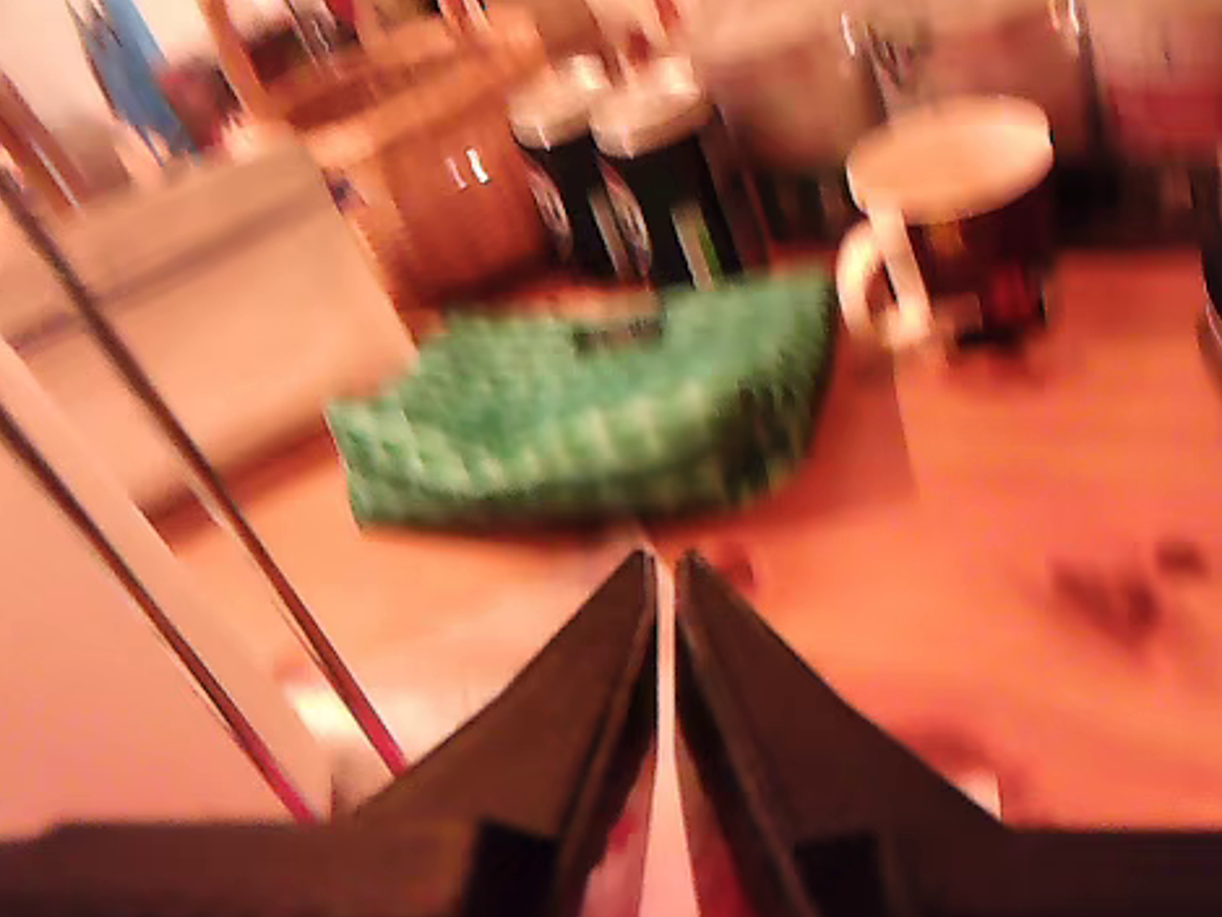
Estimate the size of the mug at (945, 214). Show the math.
True size ≈ 11.1 cm
Edge pixels: (945, 100), (945, 342)
Apparent size = 342 − 100 = 242 px
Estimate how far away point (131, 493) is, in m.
0.61
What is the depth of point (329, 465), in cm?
59.7
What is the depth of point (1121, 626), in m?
0.36
